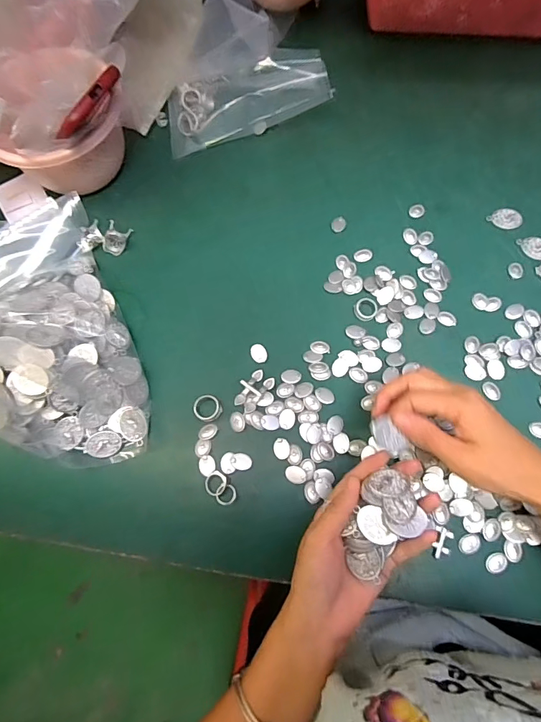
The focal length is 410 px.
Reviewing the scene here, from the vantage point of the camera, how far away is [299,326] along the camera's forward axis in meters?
0.427

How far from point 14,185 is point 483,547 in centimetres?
63.4

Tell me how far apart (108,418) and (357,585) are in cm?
26.2

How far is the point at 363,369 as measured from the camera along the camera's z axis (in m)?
0.409

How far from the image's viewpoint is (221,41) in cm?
48.0

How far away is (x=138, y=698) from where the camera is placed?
3.097ft

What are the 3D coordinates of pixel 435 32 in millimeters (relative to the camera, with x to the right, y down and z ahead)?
(210, -416, 524)

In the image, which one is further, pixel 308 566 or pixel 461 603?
pixel 461 603

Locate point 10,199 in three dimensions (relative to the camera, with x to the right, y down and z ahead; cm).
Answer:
(-31.3, -19.4, 49.7)

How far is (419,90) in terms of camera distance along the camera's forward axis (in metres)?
0.512

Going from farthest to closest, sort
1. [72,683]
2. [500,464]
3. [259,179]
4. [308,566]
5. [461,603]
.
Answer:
[72,683]
[259,179]
[461,603]
[308,566]
[500,464]

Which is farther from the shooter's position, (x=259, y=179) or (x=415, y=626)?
(x=259, y=179)

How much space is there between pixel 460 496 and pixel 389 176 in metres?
0.353

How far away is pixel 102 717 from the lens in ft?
3.039

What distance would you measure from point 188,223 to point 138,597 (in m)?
0.939

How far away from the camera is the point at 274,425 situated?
39.7 centimetres

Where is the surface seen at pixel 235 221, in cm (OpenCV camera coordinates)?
(-4.0, -16.1, 47.6)

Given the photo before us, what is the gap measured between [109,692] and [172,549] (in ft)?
2.859

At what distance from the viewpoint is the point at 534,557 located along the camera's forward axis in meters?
0.353

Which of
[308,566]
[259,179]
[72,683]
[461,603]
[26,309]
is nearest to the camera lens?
[308,566]

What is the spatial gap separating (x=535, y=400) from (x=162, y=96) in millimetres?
548

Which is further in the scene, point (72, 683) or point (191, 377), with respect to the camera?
point (72, 683)

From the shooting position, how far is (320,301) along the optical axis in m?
0.435
